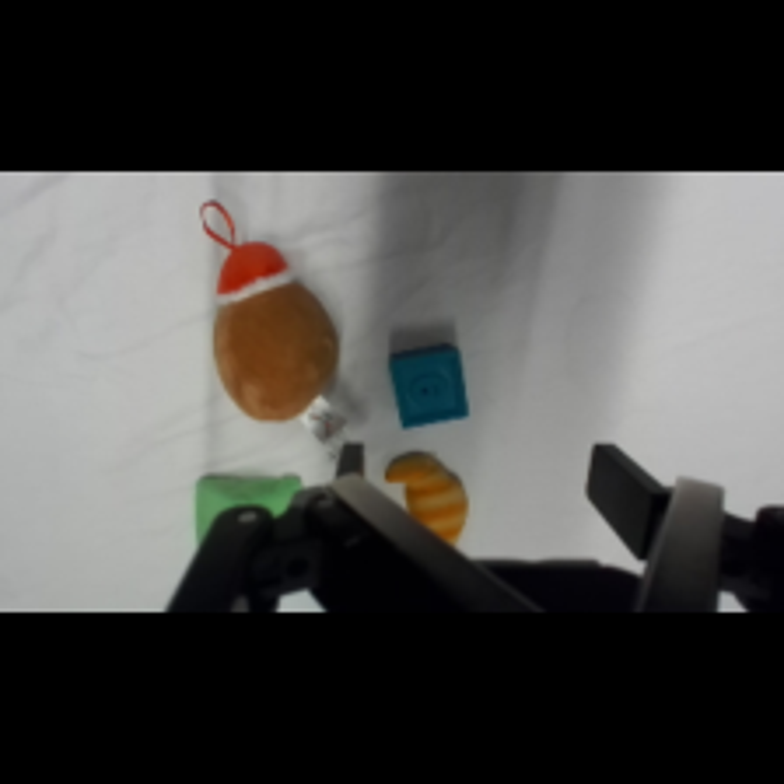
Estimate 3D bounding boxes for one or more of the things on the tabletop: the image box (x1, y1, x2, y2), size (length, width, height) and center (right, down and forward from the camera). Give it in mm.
1. brown plush toy: [203, 203, 340, 420]; [162, 82, 84]; [-90, -68, 327] mm
2. orange striped croissant toy: [385, 455, 469, 546]; [88, 51, 24]; [37, 93, 394] mm

